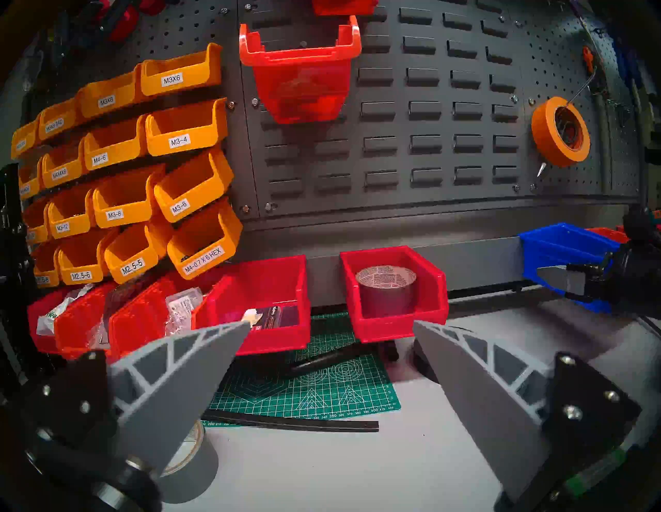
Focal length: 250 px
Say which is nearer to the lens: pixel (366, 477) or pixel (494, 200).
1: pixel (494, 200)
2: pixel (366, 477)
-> 2
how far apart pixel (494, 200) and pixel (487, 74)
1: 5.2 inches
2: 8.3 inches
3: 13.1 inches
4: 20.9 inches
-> 2
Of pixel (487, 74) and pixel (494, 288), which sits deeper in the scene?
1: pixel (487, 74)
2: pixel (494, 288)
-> 2
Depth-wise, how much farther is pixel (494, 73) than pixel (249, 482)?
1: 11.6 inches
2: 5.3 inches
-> 2
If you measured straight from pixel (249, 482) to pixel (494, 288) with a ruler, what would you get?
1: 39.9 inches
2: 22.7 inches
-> 2
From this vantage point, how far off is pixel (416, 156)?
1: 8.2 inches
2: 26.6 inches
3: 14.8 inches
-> 3
